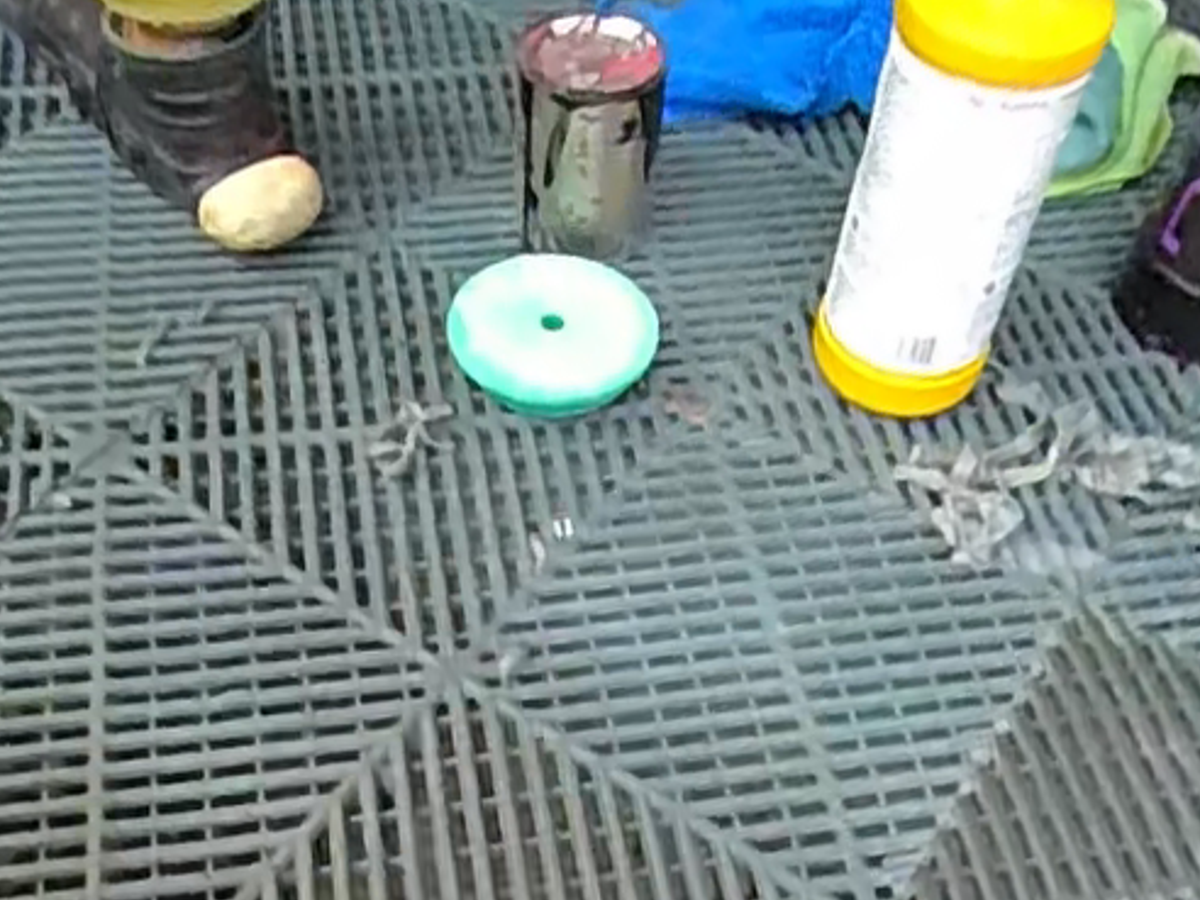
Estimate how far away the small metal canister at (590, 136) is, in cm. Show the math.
Opposite edges: (593, 10), (579, 255)
Actual size ≈ 12.6 cm
Apparent size = √((593 - 579)² + (255 - 10)²) = 245 px
Focal length ≈ 1430 px
Distance = focal length × actual size / apparent size = 1430 × 12.6 / 245 = 73.5 cm
